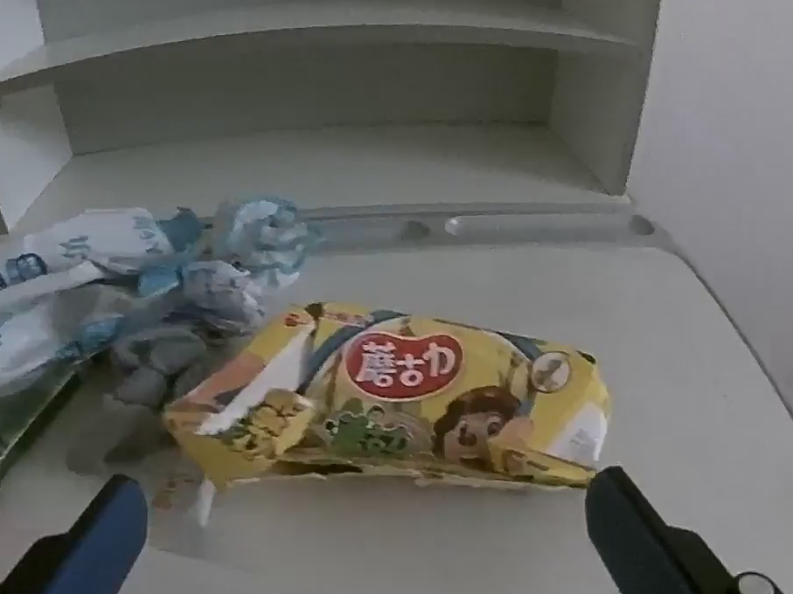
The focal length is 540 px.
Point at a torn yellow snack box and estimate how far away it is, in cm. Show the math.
Pixel: (343, 386)
Edges: (387, 311), (387, 472)
Size in pixels = 472 − 311 = 161 px
Real size ≈ 6.2 cm
Distance from the camera = focal length × real size ÷ size in pixels = 540 × 6.2 ÷ 161 = 20.8 cm
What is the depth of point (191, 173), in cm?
40.9
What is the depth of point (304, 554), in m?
0.188
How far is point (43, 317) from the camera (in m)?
0.201
